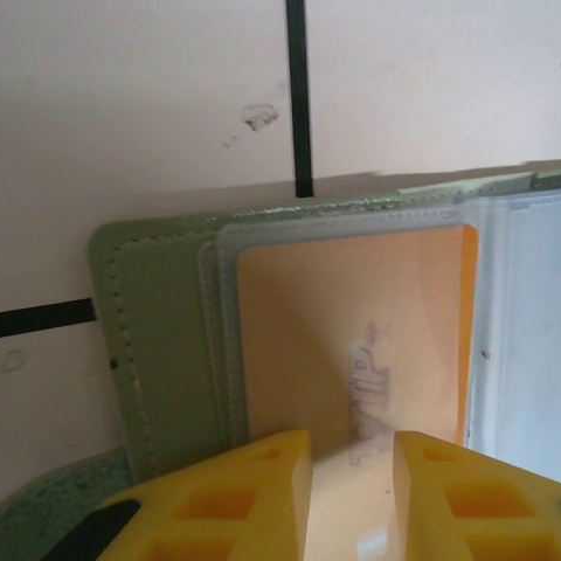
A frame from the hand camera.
**Question:** Robot, is the tan-orange credit card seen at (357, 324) under 40 millimeters from your finger tips? Write 1 for yes and 0 for no.
**Answer:** 1

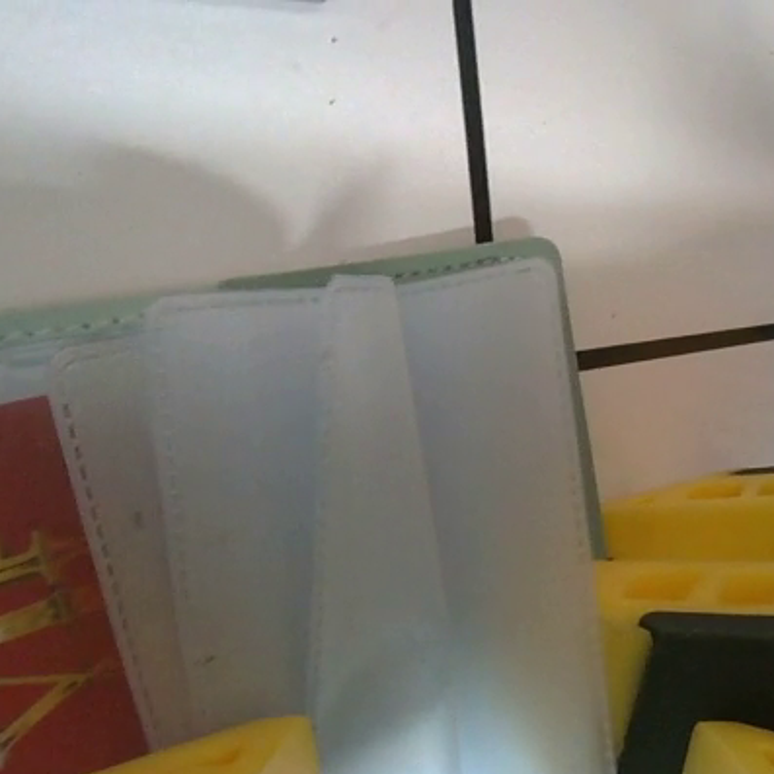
**Question:** Robot, is the red card under 25 millimeters from your finger tips? Write 1 for yes and 0 for no.
**Answer:** 0

